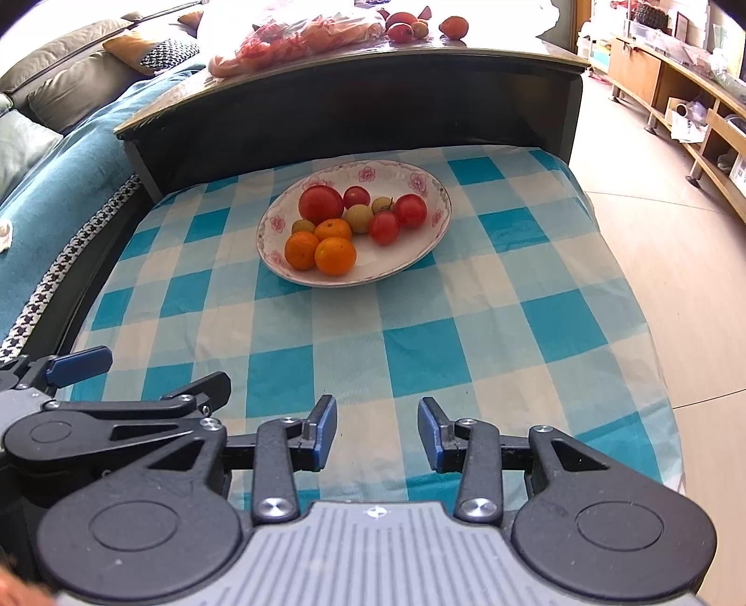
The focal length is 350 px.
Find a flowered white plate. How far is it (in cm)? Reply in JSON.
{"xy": [384, 177], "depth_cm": 35.1}
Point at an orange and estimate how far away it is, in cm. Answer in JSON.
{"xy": [335, 255], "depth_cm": 27.4}
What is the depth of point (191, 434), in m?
0.081
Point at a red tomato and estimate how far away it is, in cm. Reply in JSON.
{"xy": [410, 209], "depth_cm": 29.7}
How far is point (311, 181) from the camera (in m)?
0.353
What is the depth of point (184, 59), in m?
0.923
